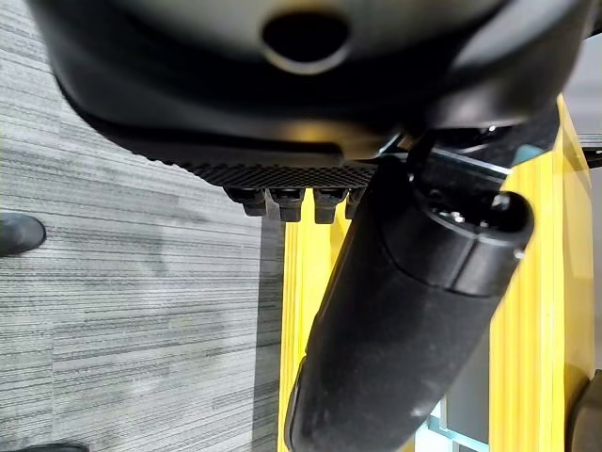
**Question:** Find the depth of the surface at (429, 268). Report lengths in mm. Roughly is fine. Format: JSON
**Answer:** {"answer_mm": 60}

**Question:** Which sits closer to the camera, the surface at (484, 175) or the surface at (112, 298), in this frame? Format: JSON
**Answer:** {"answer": "surface at (484, 175)"}

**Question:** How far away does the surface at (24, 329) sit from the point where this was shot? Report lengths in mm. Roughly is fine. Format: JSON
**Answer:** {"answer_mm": 460}

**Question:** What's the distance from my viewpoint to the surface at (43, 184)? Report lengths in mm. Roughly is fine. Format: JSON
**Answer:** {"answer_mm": 480}

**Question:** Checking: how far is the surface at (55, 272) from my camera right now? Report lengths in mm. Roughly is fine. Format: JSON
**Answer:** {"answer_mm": 487}

